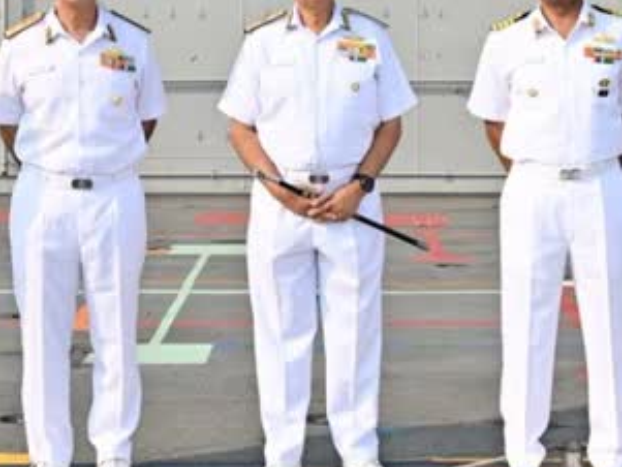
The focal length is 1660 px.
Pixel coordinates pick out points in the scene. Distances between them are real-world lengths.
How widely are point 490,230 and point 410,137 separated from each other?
4.39m

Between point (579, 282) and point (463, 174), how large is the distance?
1488cm

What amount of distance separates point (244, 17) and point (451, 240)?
6325 mm

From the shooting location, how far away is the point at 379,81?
249 inches

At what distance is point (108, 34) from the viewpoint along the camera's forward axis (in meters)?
6.30

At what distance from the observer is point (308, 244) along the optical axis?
20.6 ft

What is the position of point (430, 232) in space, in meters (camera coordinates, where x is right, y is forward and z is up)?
(1.20, 16.61, 0.01)

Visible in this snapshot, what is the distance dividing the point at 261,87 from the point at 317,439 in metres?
1.84

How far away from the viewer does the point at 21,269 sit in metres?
6.26

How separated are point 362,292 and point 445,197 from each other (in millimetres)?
14490

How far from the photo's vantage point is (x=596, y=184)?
19.9 feet

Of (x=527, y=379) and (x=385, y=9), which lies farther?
(x=385, y=9)

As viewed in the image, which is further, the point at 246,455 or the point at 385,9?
the point at 385,9

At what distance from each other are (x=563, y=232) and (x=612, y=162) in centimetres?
33

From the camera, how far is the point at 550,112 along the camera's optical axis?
6.05 m

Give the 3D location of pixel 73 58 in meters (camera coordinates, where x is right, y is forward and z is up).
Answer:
(-0.89, 6.20, 0.66)

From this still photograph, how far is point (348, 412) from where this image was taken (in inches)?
250

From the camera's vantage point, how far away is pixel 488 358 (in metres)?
9.53

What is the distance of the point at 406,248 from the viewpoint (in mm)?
15077

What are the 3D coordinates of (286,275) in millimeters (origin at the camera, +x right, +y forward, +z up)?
(-93, 6289, -159)
